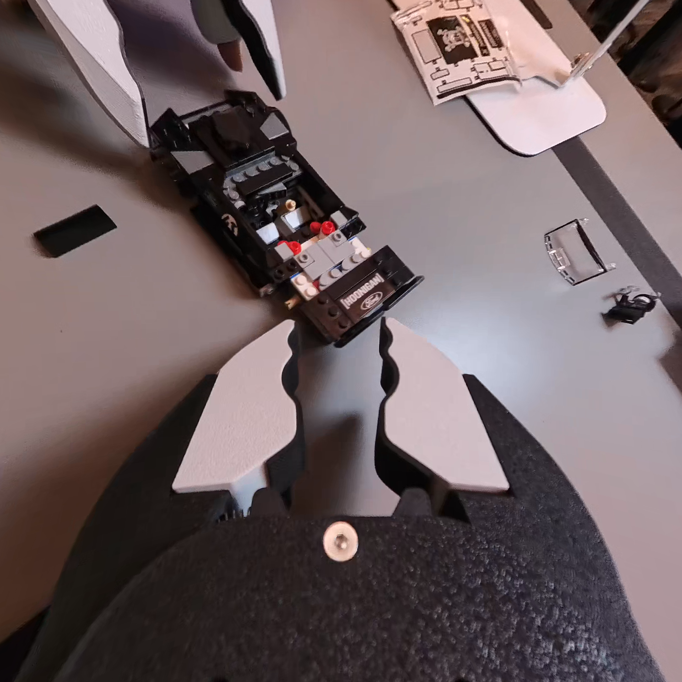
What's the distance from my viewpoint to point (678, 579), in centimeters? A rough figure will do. about 18 cm
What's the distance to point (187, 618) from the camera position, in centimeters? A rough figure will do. about 4 cm
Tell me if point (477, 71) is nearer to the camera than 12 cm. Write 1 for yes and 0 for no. 0
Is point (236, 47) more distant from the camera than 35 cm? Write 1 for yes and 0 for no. 0
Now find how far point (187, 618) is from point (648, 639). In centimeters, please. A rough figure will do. about 27 cm
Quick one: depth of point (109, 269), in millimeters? about 150 mm
